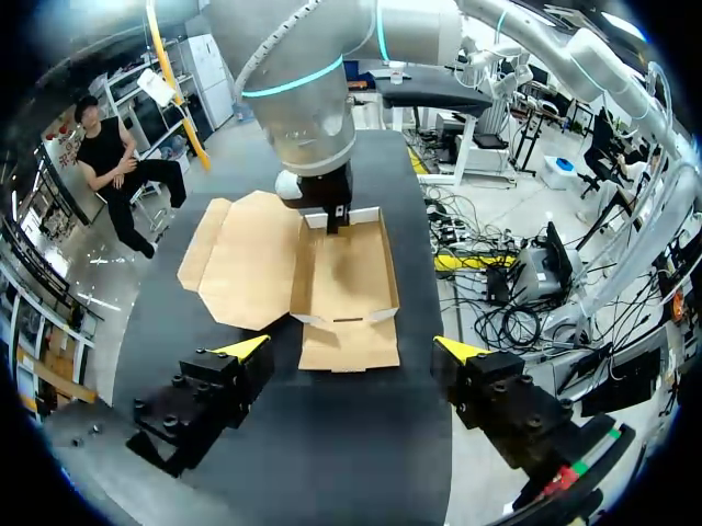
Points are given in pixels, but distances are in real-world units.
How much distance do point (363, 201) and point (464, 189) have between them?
58.67 inches

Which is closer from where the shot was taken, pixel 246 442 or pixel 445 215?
pixel 246 442

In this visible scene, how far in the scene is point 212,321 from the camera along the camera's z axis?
0.35m

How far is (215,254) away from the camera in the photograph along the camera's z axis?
30.4cm

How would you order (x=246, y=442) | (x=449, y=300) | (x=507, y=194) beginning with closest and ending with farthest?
(x=246, y=442), (x=449, y=300), (x=507, y=194)

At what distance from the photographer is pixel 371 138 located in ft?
2.14

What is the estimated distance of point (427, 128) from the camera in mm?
1975

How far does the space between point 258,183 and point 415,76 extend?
5.003 ft

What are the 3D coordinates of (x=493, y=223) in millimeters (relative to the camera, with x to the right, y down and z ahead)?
(994, -243, 1419)

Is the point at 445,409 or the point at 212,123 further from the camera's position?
the point at 212,123

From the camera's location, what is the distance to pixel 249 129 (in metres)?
2.80

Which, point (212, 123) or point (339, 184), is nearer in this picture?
point (339, 184)

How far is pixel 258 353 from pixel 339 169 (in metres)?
0.23

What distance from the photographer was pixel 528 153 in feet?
5.07

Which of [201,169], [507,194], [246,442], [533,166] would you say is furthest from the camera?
[201,169]

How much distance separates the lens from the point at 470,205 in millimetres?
1522

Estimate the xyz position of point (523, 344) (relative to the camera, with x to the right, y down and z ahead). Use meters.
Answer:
(0.785, 0.403, 0.796)

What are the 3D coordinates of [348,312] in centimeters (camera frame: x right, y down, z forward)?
(-0.7, 8.3, 34.0)

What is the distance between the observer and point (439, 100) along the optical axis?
1026 mm

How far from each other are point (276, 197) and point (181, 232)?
0.33 meters

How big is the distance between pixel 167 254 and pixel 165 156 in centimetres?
298.7

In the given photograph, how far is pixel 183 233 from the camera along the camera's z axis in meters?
0.49

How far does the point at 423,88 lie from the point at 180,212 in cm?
138.1
